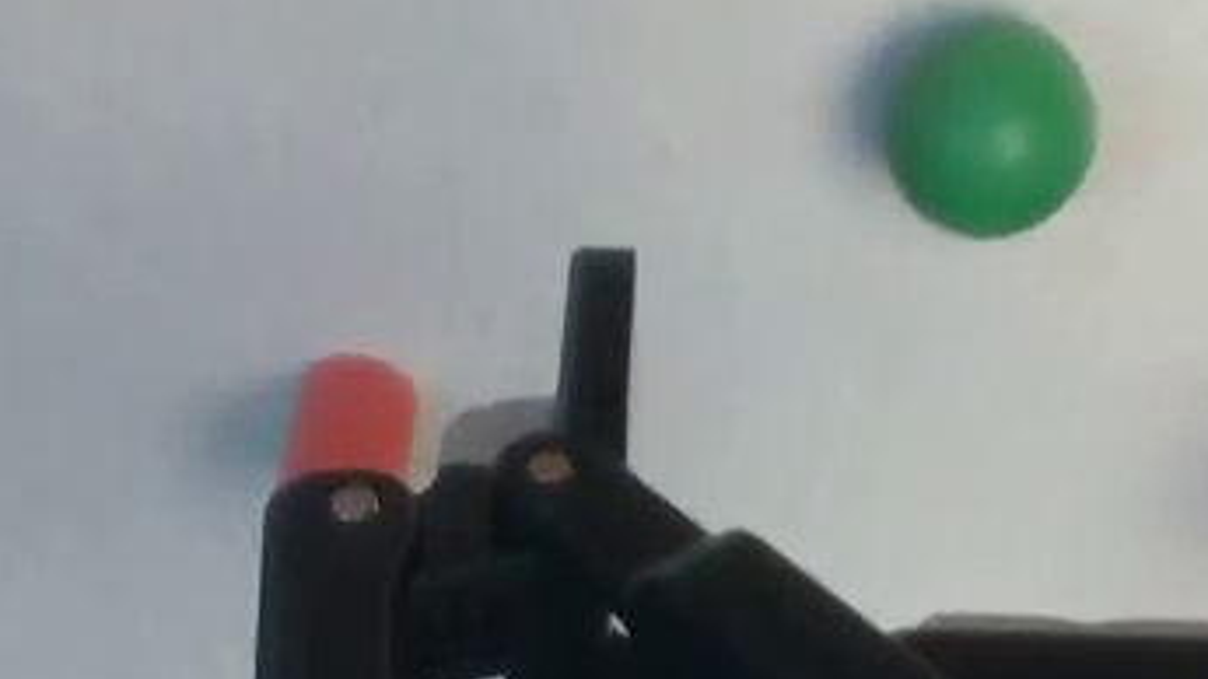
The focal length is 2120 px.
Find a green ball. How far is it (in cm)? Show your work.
Pixel: (992, 110)
Opposite edges: (914, 203), (1065, 52)
Size in pixels = √((1065 − 914)² + (203 − 52)²) = 214 px
True size ≈ 4.1 cm
Depth = focal length × true size / size in pixels = 2120 × 4.1 / 214 = 40.6 cm
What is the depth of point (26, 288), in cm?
50.4
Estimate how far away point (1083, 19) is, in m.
0.441
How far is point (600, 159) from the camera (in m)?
0.470
